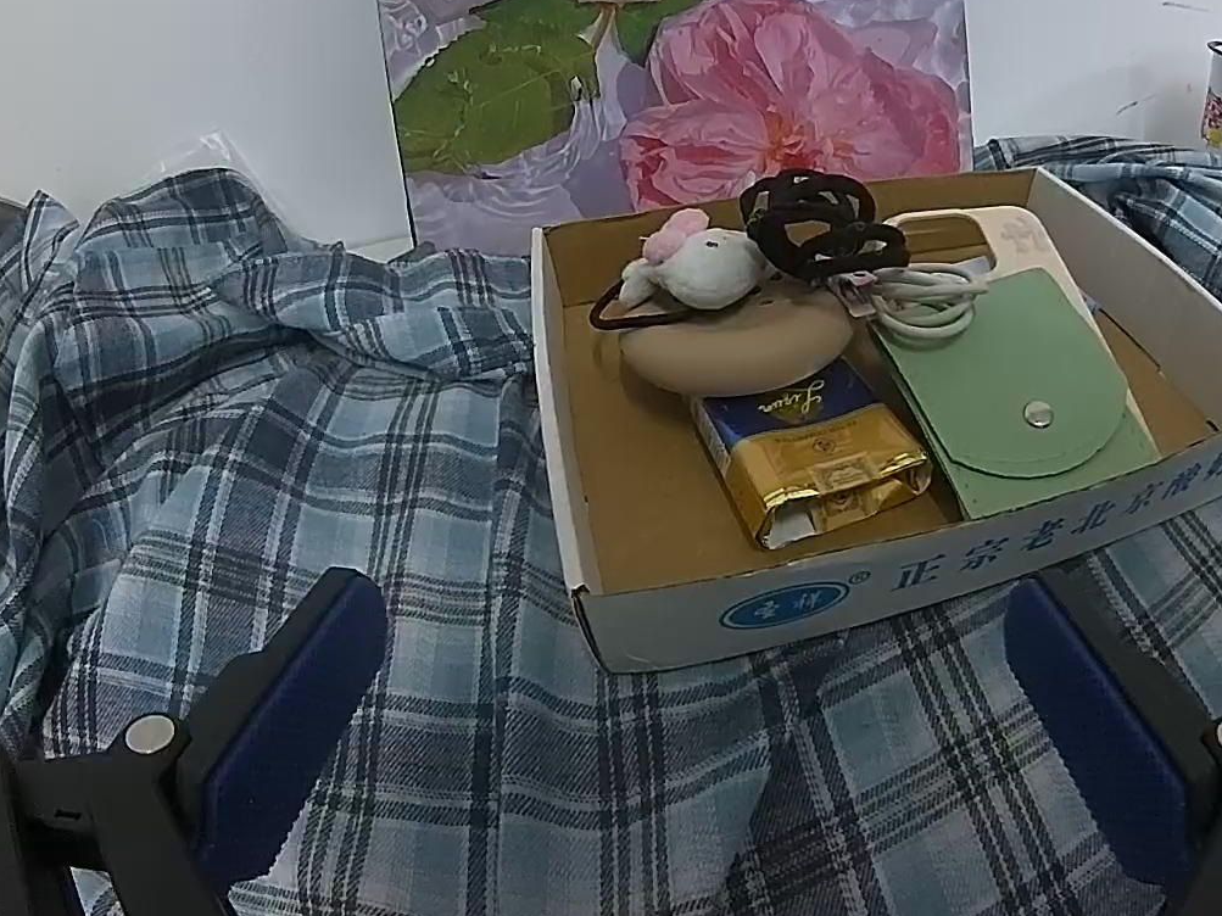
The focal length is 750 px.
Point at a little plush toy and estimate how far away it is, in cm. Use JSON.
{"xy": [699, 264], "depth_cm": 23.1}
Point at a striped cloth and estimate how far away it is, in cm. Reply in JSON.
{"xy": [815, 875], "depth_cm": 13.5}
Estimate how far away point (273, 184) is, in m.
0.386
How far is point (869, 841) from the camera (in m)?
0.140
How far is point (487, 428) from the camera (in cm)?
26.4
